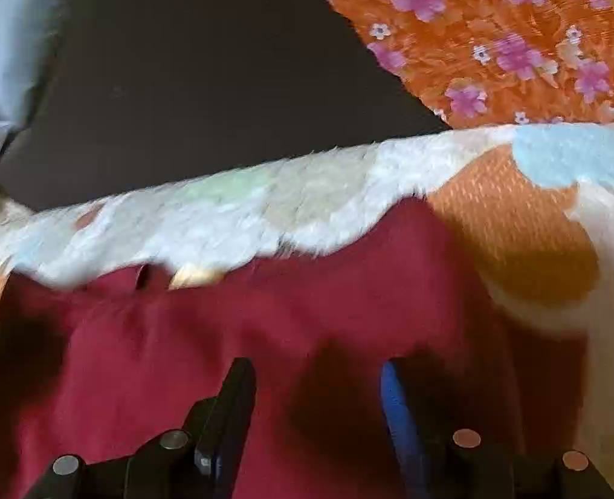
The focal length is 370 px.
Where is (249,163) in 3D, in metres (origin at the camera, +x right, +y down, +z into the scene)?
(-0.048, -0.073, 0.307)

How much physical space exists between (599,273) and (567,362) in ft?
0.170

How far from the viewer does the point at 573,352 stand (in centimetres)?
13.1

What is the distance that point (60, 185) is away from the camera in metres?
0.403

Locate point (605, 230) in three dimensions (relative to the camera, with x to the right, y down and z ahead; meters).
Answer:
(0.162, -0.013, 0.155)

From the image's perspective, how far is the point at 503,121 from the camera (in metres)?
0.234

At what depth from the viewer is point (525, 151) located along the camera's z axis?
205 mm

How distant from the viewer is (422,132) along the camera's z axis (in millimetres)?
259

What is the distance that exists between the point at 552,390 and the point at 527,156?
147mm

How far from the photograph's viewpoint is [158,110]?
0.943ft

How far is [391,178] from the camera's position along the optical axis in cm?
23.4

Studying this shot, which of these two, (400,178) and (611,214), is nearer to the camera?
(611,214)

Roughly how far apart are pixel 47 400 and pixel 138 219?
17.9cm

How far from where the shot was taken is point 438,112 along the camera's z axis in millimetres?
244

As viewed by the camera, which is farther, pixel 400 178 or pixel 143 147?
pixel 143 147

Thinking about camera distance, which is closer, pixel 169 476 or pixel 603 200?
pixel 169 476

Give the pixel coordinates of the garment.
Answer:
(189, 359)
